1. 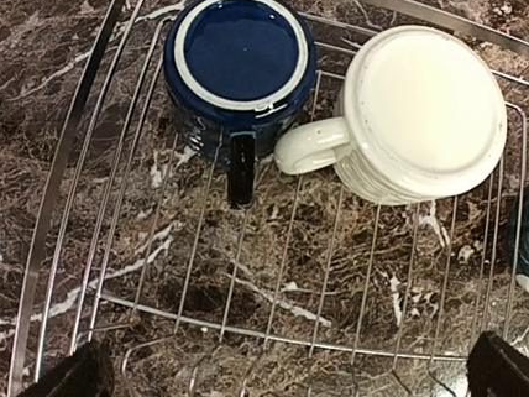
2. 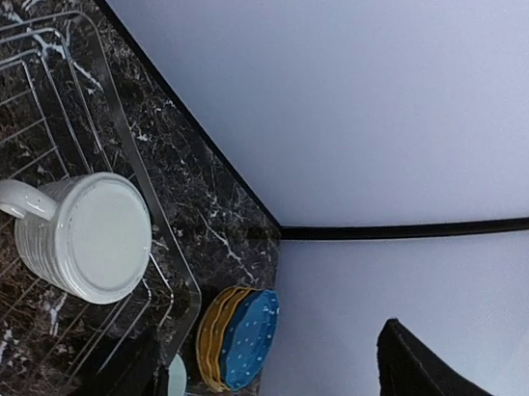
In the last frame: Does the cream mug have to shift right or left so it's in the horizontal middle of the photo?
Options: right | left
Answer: right
